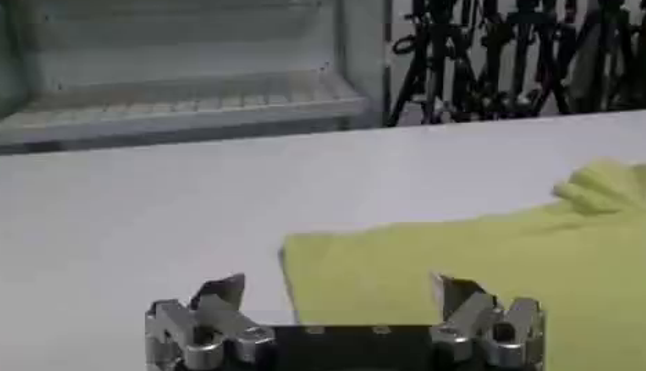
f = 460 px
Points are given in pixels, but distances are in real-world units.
the point at <349, 82> ↔ the point at <457, 275> distance: 98.3 cm
the point at <202, 192> ↔ the point at <68, 327> distance: 22.3 cm
the point at <308, 317> ↔ the point at <641, 138> distance: 57.1 cm
the point at <349, 82> vs the point at <308, 317> nearer camera: The point at <308, 317>
the point at <641, 138> distance from lens: 63.2 cm
the point at <457, 275> distance to camera: 35.3 cm
the point at <68, 327> z distance from camera: 31.0 cm
